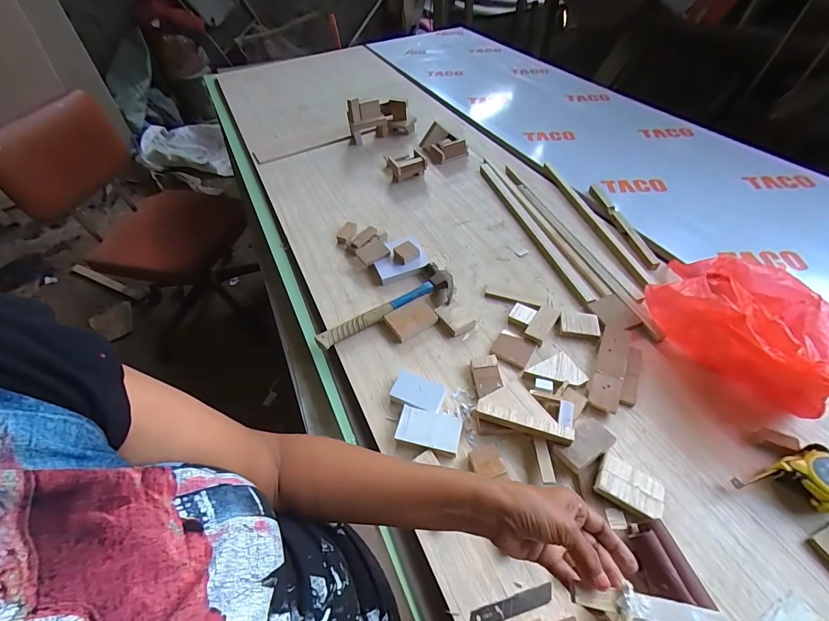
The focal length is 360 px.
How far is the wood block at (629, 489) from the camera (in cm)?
47.5
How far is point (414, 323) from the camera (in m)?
0.667
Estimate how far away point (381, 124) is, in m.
1.094
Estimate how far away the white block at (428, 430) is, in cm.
53.2
